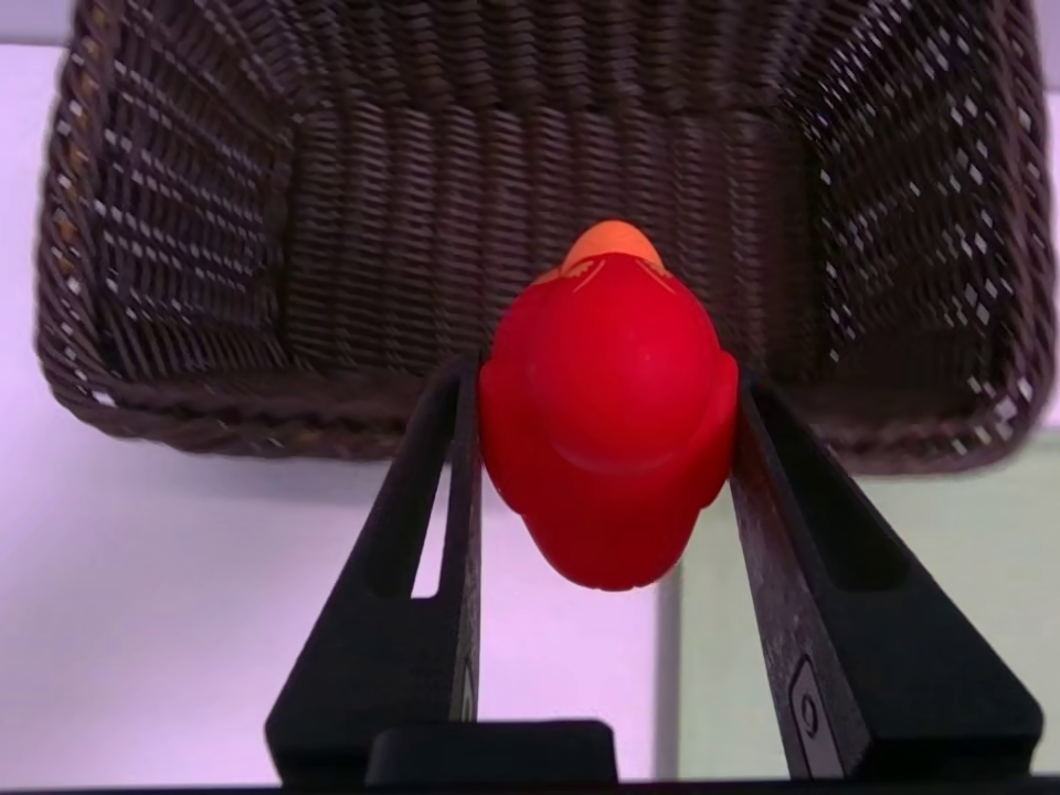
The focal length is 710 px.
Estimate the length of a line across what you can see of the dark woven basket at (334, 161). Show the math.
Actual span ≈ 30.3 cm
Edges: (40, 236), (1049, 236)
Span in pixels = 1049 - 40 = 1009 px
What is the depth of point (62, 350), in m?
0.21
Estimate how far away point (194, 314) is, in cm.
25.6
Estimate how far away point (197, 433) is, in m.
0.20
